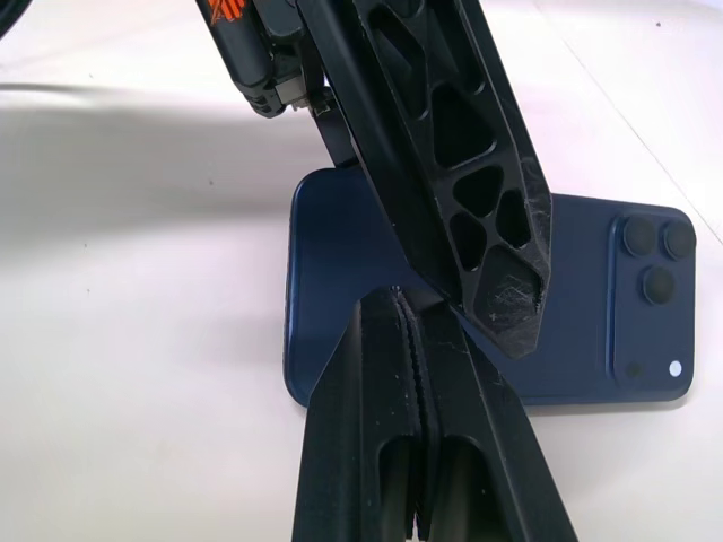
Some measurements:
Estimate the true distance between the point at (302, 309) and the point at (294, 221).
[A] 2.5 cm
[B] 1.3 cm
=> [A] 2.5 cm
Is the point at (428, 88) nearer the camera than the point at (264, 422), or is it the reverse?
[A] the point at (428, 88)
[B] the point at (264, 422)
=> [A] the point at (428, 88)
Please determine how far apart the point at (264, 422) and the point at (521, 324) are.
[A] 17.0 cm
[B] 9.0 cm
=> [B] 9.0 cm
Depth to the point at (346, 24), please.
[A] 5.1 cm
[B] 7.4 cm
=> [B] 7.4 cm
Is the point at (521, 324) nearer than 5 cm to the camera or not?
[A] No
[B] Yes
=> [A] No
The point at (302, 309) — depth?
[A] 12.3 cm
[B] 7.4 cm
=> [A] 12.3 cm
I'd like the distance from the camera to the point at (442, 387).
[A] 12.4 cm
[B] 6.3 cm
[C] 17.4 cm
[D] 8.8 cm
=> [B] 6.3 cm
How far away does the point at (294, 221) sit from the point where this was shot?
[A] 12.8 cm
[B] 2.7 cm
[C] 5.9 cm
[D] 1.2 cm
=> [A] 12.8 cm
